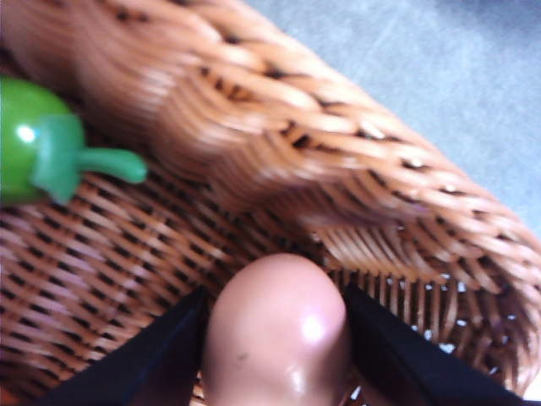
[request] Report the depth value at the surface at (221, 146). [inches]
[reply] about 3.8 in
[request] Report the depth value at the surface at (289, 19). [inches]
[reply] about 5.3 in
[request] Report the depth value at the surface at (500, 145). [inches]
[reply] about 6.3 in
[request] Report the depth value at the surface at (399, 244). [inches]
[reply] about 4.3 in
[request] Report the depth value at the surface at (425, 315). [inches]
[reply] about 4.6 in
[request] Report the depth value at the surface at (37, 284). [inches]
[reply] about 4.8 in
